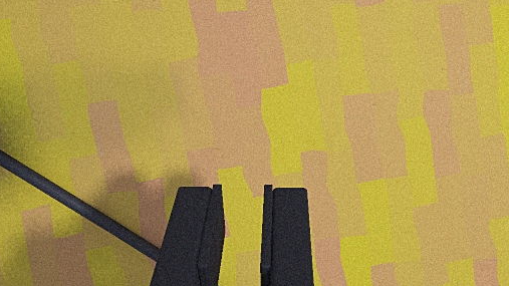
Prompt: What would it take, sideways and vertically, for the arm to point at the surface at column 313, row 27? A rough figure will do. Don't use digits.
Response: Twenty-seven millimetres to the right, then sixteen millimetres up

